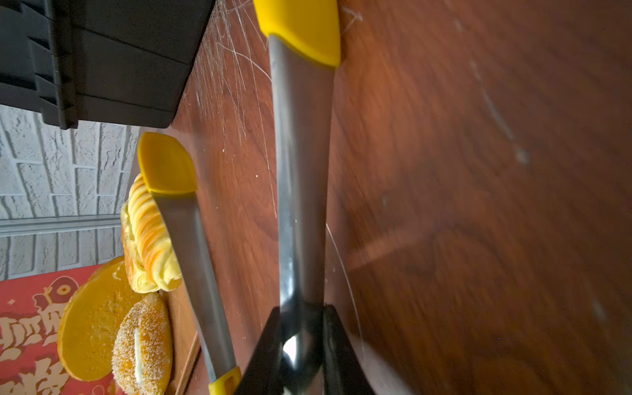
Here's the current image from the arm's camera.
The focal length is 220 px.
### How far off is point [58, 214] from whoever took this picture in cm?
around 60.1 cm

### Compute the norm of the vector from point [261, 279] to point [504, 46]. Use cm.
around 14.1 cm

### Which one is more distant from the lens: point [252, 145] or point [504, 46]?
point [252, 145]

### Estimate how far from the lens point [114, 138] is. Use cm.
around 49.7 cm

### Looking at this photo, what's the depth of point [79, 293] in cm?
around 27.8 cm

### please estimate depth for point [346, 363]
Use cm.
around 6.4 cm

